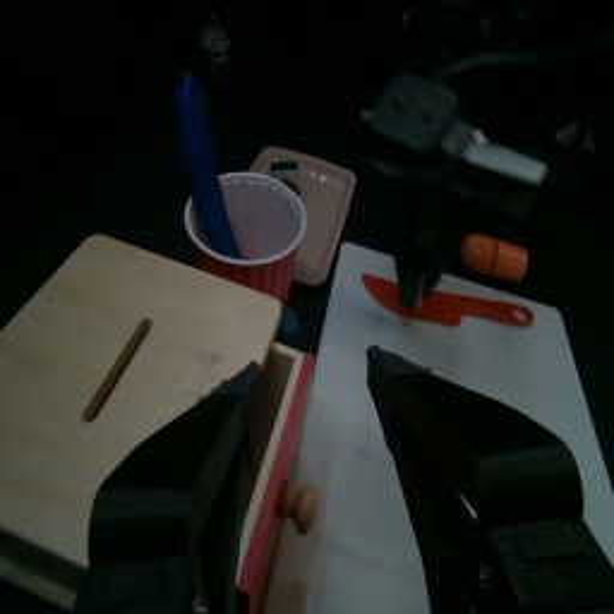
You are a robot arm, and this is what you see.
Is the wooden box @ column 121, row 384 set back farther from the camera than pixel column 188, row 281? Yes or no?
no
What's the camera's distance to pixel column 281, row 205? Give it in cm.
It's about 32.7 cm away.
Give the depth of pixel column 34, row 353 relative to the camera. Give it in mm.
200 mm from the camera.
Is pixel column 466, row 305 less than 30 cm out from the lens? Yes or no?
no
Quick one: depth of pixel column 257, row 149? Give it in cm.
Close to 57.5 cm.
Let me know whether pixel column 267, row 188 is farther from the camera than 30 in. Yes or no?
no
